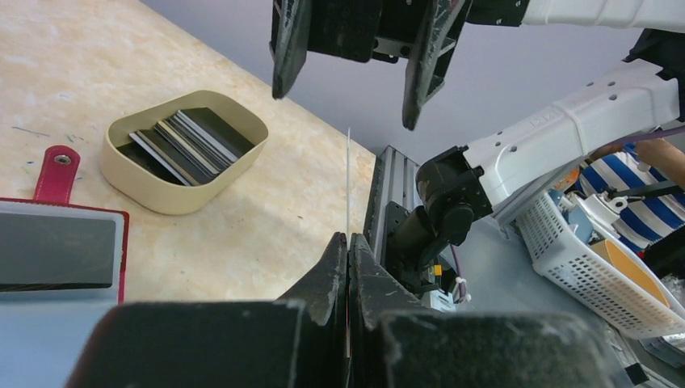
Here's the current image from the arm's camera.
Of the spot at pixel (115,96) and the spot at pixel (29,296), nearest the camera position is the spot at pixel (29,296).
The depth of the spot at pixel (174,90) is 460 millimetres.
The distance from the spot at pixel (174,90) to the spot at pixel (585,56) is 667 millimetres.
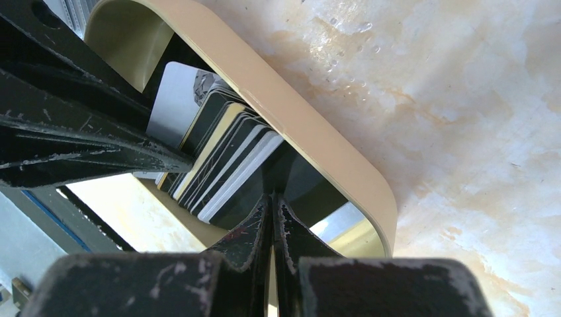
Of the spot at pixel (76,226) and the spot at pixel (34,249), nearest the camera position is the spot at pixel (76,226).
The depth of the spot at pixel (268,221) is 105 millimetres.
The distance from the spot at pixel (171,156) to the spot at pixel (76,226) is 310 millimetres.
